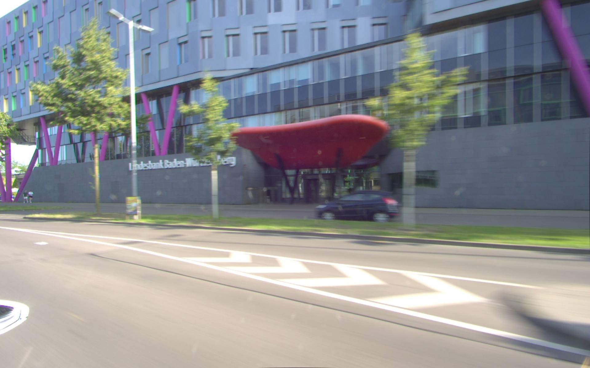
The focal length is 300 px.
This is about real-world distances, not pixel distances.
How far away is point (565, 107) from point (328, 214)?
15566mm

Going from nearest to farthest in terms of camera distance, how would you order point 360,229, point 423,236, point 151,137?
point 423,236, point 360,229, point 151,137

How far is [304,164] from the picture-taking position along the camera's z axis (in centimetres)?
2450

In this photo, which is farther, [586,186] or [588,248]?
[586,186]

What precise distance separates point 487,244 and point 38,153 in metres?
65.6

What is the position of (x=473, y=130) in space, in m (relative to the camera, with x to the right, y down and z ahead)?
(11.13, -3.53, 18.82)

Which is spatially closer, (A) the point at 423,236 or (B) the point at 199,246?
(B) the point at 199,246

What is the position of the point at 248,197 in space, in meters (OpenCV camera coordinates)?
(-4.32, 0.67, 27.77)

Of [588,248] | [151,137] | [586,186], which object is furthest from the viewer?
[151,137]

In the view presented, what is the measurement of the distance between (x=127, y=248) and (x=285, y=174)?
17.8 metres

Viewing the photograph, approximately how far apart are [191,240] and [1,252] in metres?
4.34

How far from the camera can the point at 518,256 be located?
6983 mm

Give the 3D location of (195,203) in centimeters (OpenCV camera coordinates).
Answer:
(-950, 129, 2866)

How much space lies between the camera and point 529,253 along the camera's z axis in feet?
24.0

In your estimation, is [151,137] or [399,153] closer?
[399,153]

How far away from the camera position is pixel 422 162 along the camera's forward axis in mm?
20183

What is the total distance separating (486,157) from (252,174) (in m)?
18.6

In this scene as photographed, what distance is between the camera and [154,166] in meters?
32.1

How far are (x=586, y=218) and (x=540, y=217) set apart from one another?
5.42 feet

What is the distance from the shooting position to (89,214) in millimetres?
18210

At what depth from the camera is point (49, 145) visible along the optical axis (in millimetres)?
41816

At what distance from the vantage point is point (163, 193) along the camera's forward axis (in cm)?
3166

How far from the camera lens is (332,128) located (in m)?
18.2
